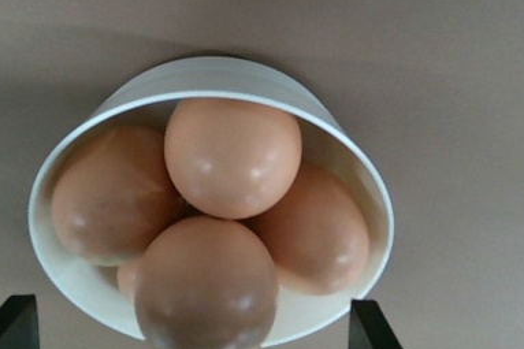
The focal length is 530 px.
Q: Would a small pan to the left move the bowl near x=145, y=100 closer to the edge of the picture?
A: no
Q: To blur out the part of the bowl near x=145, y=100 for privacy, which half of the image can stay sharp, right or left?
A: right
